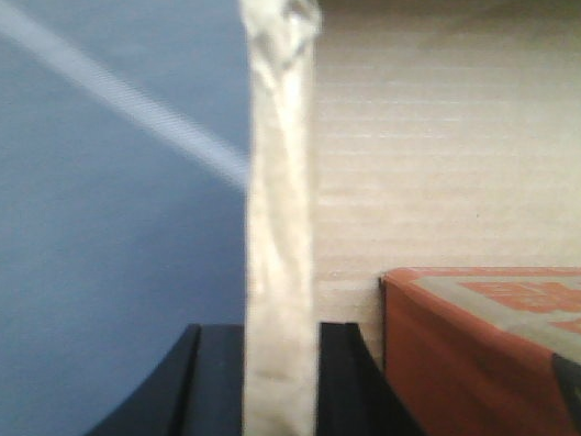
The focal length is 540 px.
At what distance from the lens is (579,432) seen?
124mm

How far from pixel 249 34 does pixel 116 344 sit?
43.1 cm

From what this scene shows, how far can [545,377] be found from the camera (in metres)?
0.130

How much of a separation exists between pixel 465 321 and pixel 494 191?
0.124 metres

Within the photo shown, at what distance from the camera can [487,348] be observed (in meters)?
0.151

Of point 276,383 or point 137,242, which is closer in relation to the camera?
point 276,383

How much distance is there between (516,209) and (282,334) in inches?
8.73

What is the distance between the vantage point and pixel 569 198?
0.899 feet

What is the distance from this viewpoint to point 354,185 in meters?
0.257

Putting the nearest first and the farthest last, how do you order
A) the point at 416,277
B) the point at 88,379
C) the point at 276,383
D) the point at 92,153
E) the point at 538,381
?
the point at 276,383 < the point at 538,381 < the point at 416,277 < the point at 88,379 < the point at 92,153

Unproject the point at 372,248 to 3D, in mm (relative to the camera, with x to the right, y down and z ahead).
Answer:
(38, 14, 258)

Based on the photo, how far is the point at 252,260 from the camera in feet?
0.261

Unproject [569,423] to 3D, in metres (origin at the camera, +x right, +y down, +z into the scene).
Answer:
(0.062, 0.046, 0.127)

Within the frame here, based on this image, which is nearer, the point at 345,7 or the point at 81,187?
the point at 345,7

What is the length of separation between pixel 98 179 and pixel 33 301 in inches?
5.32

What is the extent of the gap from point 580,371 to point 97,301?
0.425m

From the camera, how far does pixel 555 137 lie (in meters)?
0.272

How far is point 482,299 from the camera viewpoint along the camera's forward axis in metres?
0.182

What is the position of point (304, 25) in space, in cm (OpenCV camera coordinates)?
(0.2, -2.7, 7.7)

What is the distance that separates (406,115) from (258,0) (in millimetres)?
194

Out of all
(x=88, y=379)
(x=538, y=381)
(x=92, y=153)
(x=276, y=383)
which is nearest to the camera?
(x=276, y=383)

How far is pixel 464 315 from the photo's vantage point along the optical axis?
0.164m

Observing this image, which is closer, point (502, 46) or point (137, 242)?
point (502, 46)
